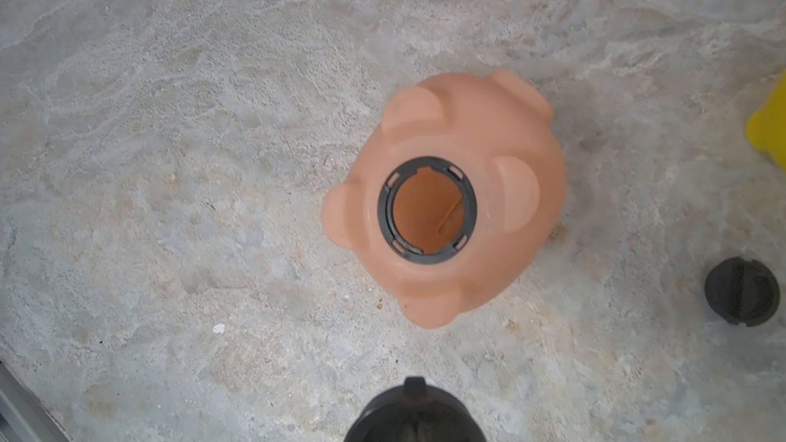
Question: How wide do my fingers need to spread to hold the belly-up peach pig (centimeters)?
Answer: 11.4 cm.

Question: What's the z-distance of the belly-up peach pig from the camera (centimeters)?
Answer: 15.3 cm.

